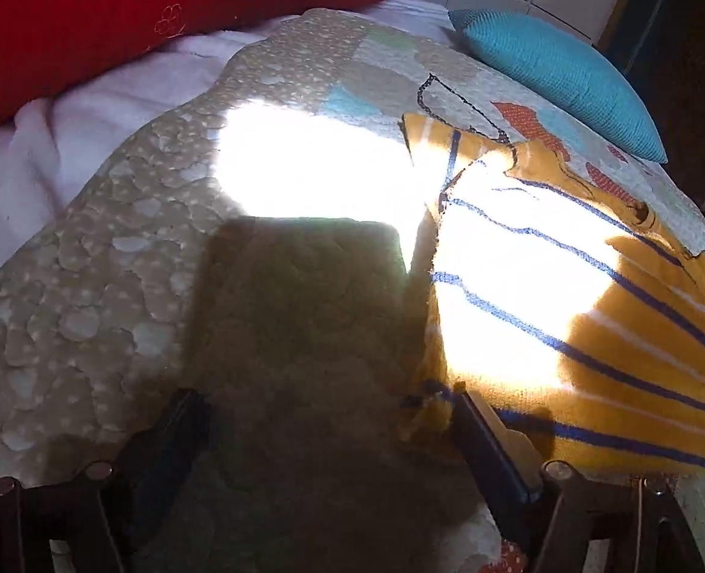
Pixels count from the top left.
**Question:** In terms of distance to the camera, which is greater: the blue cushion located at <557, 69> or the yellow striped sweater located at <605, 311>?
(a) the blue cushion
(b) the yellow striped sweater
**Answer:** a

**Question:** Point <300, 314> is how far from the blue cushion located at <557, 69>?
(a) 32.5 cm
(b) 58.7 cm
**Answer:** b

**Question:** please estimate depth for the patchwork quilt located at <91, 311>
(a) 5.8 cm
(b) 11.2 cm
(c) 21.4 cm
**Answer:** b

